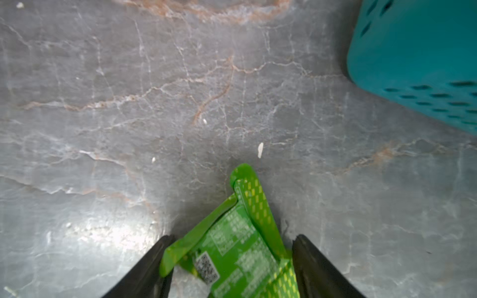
left/right distance from the fingertips to the green packet
In mm, please. A rough figure will do. Answer: My estimate is 1 millimeter left.
What's the camera's distance to the green packet? In mm, please. A rough figure will do. Answer: 85 millimeters or so.
